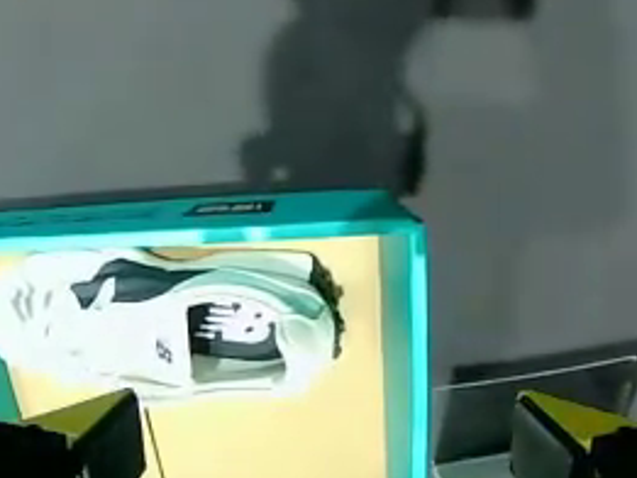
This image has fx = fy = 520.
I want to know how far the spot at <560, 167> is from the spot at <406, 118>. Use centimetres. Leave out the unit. 13.8
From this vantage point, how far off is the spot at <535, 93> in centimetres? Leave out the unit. 38.4
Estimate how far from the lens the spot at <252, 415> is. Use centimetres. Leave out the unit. 43.1
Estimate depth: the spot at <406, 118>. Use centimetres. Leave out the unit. 38.8
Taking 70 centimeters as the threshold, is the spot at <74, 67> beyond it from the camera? Nope
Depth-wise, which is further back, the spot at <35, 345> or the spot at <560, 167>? spot at <560, 167>
